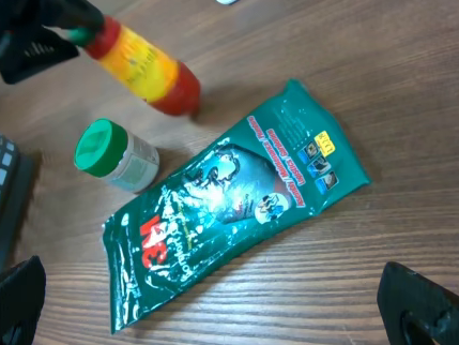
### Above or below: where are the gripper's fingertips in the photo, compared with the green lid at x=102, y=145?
Below

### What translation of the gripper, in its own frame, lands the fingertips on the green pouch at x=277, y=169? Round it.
6 centimeters to the right / 8 centimeters down / 21 centimeters forward

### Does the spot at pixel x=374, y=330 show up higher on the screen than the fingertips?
No

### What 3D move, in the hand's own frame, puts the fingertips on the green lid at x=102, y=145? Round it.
12 centimeters to the left / 8 centimeters down / 28 centimeters forward

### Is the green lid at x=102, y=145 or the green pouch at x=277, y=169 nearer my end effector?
The green pouch

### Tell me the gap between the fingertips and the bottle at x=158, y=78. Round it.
~30 centimeters

